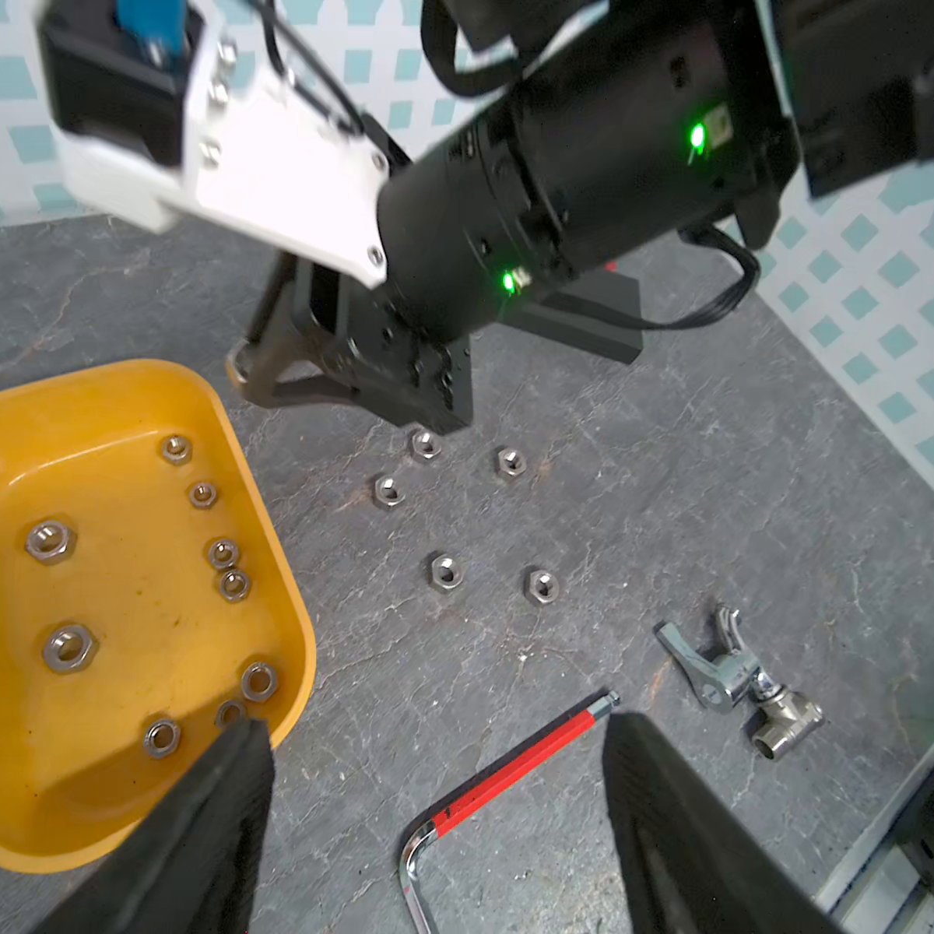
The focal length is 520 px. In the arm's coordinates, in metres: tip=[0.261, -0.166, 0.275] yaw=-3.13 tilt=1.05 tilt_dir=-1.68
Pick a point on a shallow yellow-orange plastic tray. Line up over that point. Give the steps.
Shallow yellow-orange plastic tray: pixel (51, 449)
Spot straight below the gripper: (333, 789)
Error right in the picture ≈ -0.211 m
Error up in the picture ≈ 0.184 m
Picture right, in the arm's axes = (cos(yaw), sin(yaw)) = (cos(-3.13), sin(-3.13)) = (-1.000, -0.012)
Picture up, in the arm's axes = (-sin(yaw), cos(yaw)) = (0.012, -1.000)
Move = error right × picture right + error up × picture up = -0.211 × (-1.000, -0.012) + 0.184 × (0.012, -1.000) = (0.213, -0.181) m
Target = tip + move = (0.261, -0.166) + (0.213, -0.181) = (0.474, -0.347) m
Length of the move = √(0.213² + (-0.181)²) = 0.280 m
Lined up before moving (within 0.02 m)? 0.280 ≥ 0.02, so no
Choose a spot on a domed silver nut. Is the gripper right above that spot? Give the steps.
Domed silver nut: pixel (51, 536)
Spot straight below the gripper: (333, 789)
Error right in the picture ≈ -0.196 m
Error up in the picture ≈ 0.130 m
Picture right, in the arm's axes = (cos(yaw), sin(yaw)) = (cos(-3.13), sin(-3.13)) = (-1.000, -0.012)
Picture up, in the arm's axes = (-sin(yaw), cos(yaw)) = (0.012, -1.000)
Move = error right × picture right + error up × picture up = -0.196 × (-1.000, -0.012) + 0.130 × (0.012, -1.000) = (0.198, -0.128) m
Target = tip + move = (0.261, -0.166) + (0.198, -0.128) = (0.459, -0.294) m
Length of the move = √(0.198² + (-0.128)²) = 0.236 m
Lined up (within 0.02 m)? 0.236 ≥ 0.02, so no
